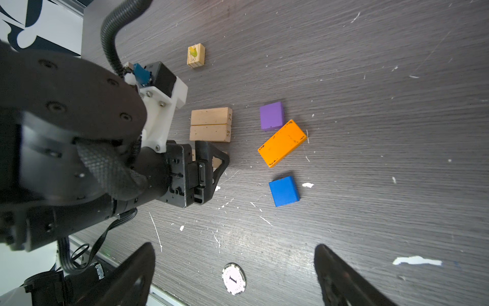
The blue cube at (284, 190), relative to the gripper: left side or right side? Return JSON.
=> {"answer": "right"}
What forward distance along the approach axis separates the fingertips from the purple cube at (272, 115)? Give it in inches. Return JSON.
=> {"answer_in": 6.4}
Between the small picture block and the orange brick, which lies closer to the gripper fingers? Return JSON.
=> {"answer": "orange brick"}
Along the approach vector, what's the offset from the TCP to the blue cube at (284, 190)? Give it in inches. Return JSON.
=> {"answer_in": 4.3}
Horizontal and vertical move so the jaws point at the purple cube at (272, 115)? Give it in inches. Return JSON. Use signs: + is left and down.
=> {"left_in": -2.1, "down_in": -1.1}
